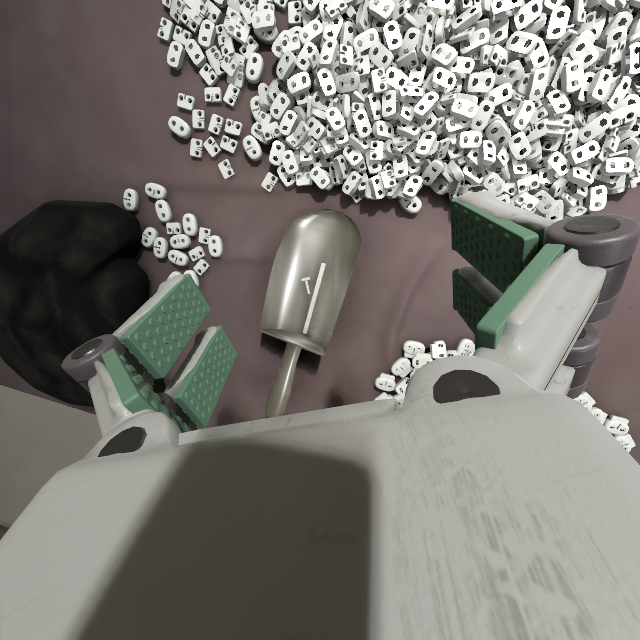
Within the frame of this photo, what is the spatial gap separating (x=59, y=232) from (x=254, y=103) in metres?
0.225

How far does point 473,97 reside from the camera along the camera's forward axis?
21.9cm

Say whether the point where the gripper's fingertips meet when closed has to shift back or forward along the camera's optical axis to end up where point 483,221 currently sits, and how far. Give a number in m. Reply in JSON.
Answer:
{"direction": "back", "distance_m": 0.044}

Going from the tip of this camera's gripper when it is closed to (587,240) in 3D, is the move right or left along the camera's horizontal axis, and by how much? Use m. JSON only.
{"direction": "right", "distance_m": 0.053}

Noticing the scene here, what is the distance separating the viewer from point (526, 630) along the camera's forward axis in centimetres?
1.9

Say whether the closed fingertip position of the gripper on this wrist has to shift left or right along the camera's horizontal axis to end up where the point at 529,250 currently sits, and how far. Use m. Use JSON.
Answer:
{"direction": "right", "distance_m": 0.050}

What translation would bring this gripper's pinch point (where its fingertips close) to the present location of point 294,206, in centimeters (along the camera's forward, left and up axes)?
(14.6, 2.8, 9.9)

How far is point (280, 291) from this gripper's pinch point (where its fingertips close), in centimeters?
16.0

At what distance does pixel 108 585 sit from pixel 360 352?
0.278 metres

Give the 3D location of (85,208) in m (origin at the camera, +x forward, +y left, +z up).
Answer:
(0.277, 0.234, 0.111)

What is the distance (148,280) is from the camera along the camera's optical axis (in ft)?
1.005

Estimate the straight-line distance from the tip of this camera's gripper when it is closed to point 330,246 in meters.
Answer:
0.158

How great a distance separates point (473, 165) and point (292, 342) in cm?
22.1

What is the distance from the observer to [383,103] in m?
0.230

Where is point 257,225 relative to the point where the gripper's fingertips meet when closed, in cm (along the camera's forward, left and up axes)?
(15.5, 6.6, 8.3)

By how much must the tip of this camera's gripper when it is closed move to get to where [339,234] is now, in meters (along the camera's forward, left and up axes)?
(0.140, -0.017, 0.069)

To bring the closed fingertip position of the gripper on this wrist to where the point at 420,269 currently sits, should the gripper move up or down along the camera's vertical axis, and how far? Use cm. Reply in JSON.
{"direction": "up", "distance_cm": 3.5}

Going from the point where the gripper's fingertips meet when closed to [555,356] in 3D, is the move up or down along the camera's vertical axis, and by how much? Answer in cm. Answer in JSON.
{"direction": "down", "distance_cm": 2.0}

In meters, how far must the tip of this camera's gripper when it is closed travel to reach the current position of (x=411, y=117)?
0.196

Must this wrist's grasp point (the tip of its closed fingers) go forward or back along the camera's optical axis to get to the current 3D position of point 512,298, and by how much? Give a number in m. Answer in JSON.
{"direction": "back", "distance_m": 0.077}
